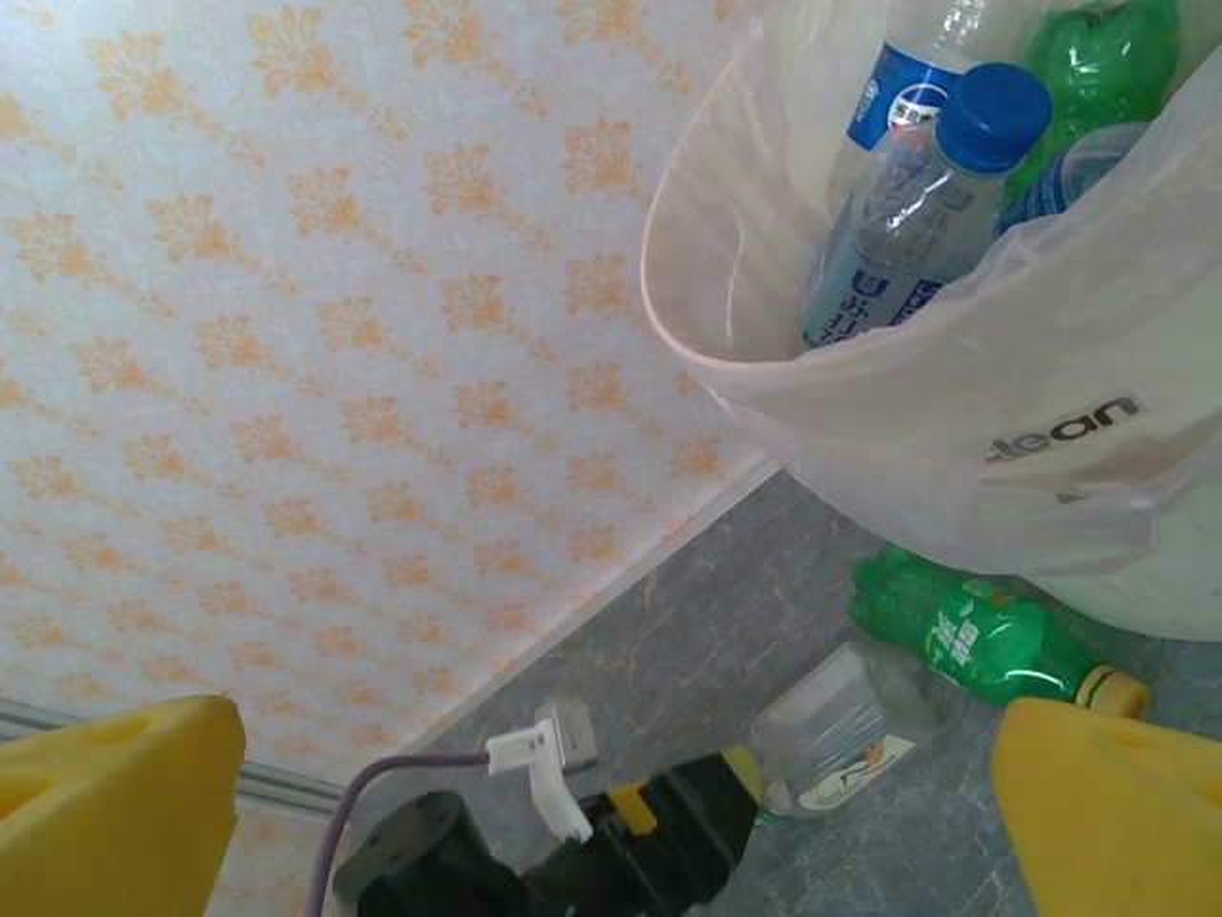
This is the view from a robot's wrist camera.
**Question:** In a right-to-left scan of the image, is the blue-capped bottle at x=913, y=230 met after or before the midpoint?
**Answer:** Before

**Question:** Would shoving the blue-capped bottle at x=913, y=230 leftward bring it closer to the middle of the picture?
**Answer:** Yes

